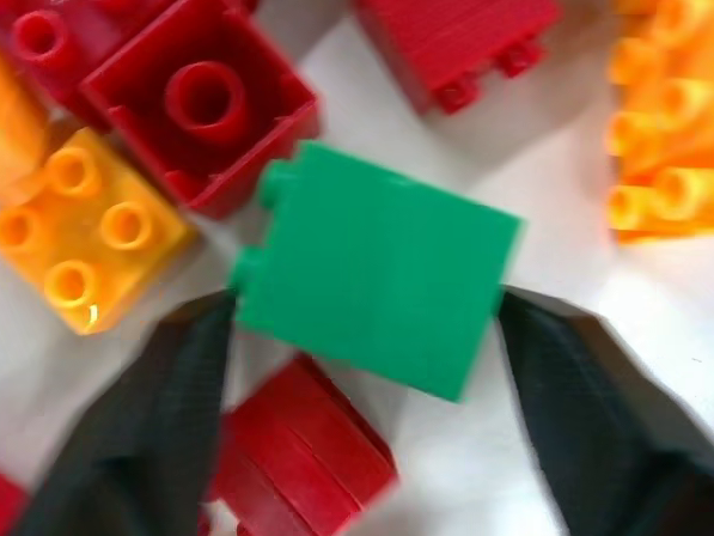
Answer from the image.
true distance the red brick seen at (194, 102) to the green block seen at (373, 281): 2 inches
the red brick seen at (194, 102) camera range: 4 inches
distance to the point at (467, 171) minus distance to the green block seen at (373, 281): 1 inch
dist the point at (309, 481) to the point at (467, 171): 3 inches
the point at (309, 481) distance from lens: 4 inches
